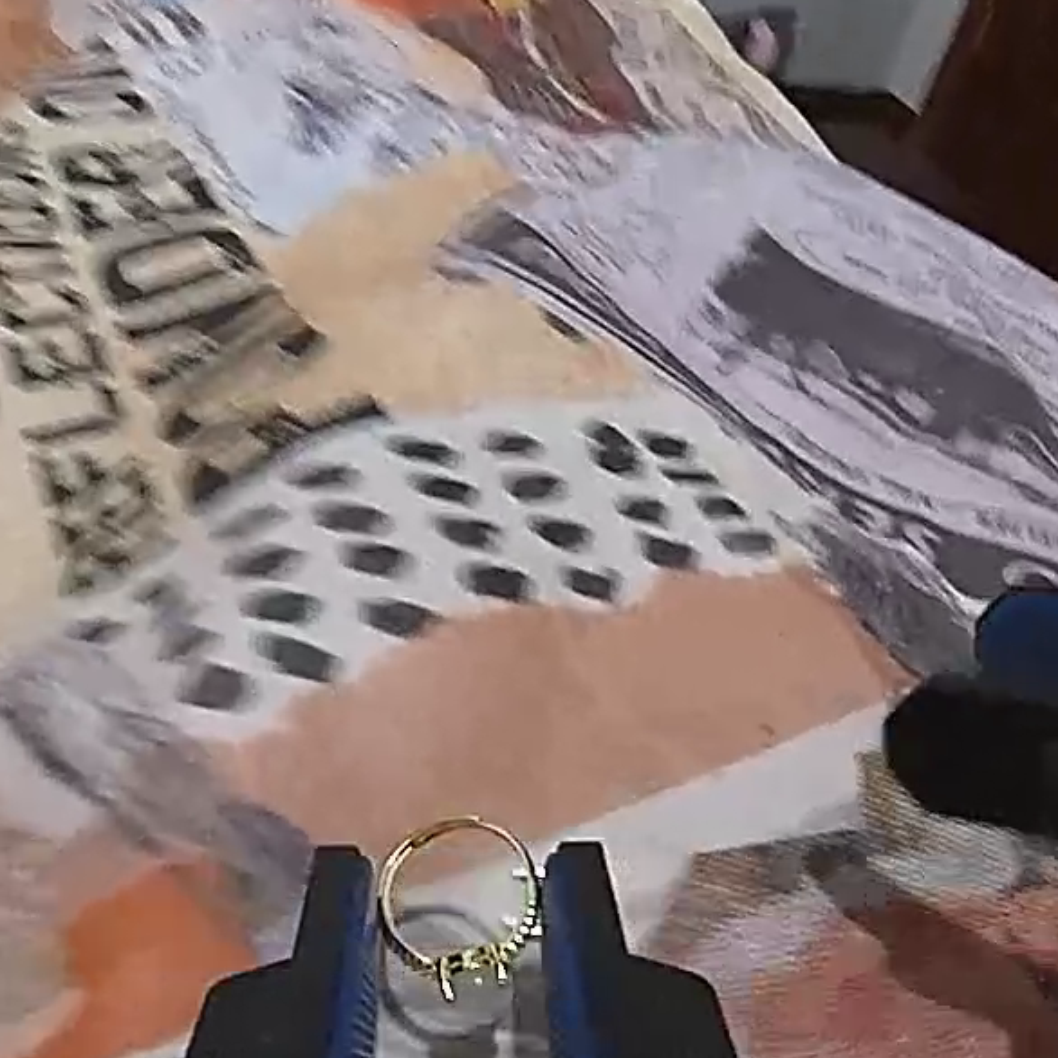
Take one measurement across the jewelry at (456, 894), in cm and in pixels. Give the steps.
Real size ≈ 2.3 cm
Edges: (423, 827), (498, 978)
Size in pixels = √((498 − 423)² + (978 − 827)²) = 169 px
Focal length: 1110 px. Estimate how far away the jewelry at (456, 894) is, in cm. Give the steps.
Distance = focal length × real size ÷ size in pixels = 1110 × 2.3 ÷ 169 = 15.1 cm
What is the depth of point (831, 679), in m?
0.183
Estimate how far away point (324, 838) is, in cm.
14.8
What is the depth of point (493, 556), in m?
0.189
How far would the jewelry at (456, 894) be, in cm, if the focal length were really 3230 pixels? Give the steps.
Distance = focal length × real size ÷ size in pixels = 3230 × 2.3 ÷ 169 = 44.0 cm
